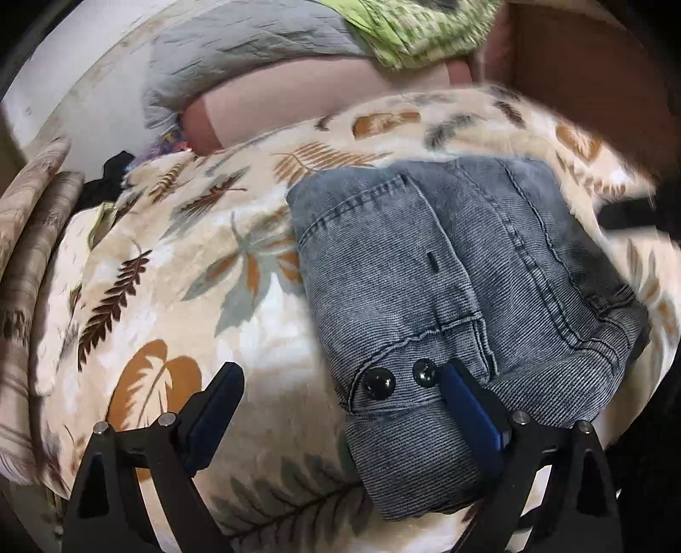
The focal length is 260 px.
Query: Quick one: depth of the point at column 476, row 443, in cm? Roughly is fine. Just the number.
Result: 7
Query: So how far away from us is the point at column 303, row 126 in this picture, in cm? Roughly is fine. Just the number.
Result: 44
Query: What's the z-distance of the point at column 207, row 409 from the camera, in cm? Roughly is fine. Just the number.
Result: 7
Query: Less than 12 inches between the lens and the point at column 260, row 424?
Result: yep
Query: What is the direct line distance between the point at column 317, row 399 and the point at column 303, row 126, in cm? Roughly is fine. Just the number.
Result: 50
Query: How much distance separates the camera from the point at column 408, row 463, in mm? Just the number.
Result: 80
